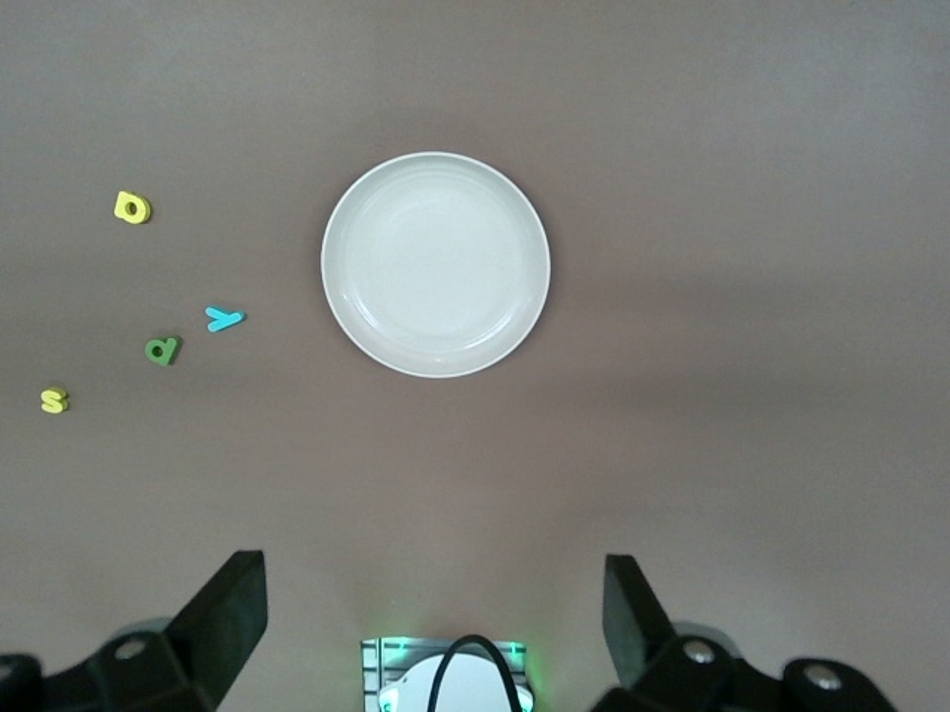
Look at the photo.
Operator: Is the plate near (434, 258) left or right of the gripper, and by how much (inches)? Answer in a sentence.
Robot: It's 1.0 inches left.
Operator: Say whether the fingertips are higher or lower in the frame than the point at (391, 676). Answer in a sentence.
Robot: In the frame, the fingertips appear higher than the point at (391, 676).
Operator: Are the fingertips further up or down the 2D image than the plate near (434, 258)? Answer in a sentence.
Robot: In the 2D image, the fingertips appear further down.
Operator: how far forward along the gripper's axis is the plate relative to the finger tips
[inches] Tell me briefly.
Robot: Approximately 14.4 inches.
